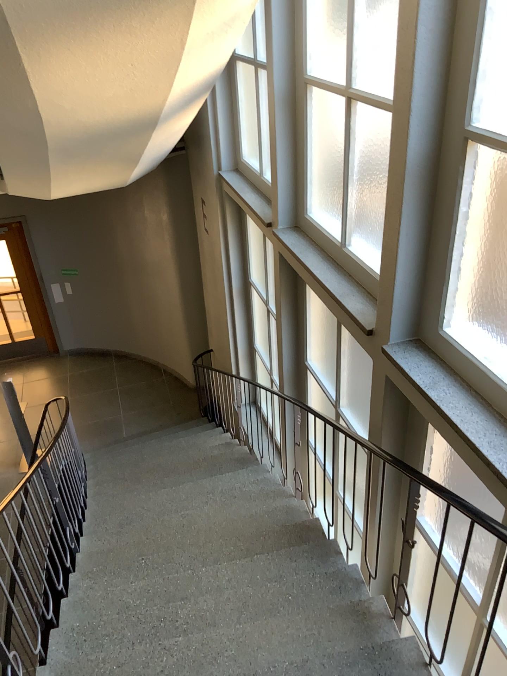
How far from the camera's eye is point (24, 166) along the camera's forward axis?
4461 millimetres

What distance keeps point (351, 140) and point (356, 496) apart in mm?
1932

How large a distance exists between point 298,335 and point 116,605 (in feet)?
7.85

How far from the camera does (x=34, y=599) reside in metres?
2.68

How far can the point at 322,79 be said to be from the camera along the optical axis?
321 cm

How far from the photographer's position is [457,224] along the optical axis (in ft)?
7.57

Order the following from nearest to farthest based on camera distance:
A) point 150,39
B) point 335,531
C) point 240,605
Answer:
point 150,39, point 240,605, point 335,531

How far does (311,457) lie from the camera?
3975 millimetres

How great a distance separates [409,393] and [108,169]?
3.42 meters

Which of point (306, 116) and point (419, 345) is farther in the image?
point (306, 116)

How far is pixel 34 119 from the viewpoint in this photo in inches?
134

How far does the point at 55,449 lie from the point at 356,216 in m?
2.62

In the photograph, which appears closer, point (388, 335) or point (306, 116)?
point (388, 335)

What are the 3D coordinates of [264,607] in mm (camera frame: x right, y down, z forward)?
(58, 1373, 2795)

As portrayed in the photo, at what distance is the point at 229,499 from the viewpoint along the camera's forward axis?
4426mm

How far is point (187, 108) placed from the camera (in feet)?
13.0

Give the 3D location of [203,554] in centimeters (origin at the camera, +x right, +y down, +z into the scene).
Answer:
(-30, 139, 350)

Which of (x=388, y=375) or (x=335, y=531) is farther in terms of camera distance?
(x=335, y=531)

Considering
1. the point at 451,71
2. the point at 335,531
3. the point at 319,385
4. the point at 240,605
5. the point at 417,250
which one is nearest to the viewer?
the point at 451,71

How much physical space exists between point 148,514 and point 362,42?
3.48 metres

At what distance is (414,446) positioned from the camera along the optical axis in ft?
9.48

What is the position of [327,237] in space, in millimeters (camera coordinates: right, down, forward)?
(480, -594, 3600)

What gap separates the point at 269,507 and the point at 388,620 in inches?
67.6
